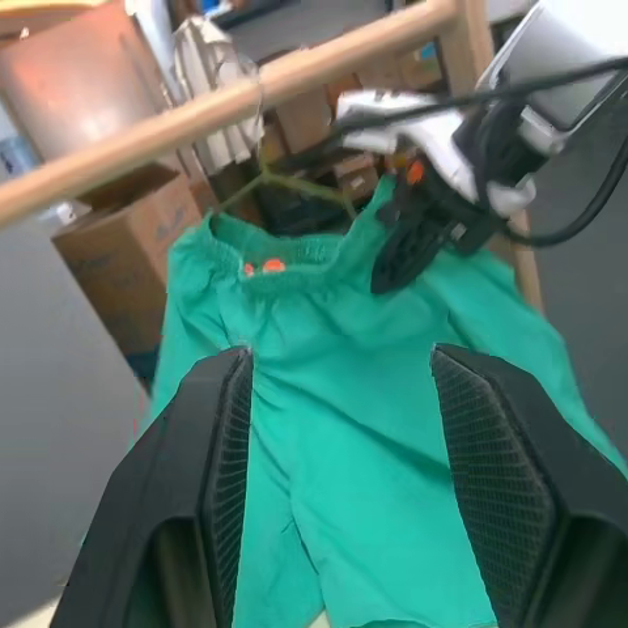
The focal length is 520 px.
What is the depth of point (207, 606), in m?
0.068
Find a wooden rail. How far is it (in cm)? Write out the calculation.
Location: (157, 131)
Edge pixels: (159, 115), (173, 149)
Size in the image = sqrt((173 - 159)**2 + (149 - 115)**2) = 37 px
Physical size ~ 2.2 cm
Distance from the camera = focal length * physical size / size in the image = 520 * 2.2 / 37 = 30.9 cm
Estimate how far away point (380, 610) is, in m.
0.284
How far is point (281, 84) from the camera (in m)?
0.333
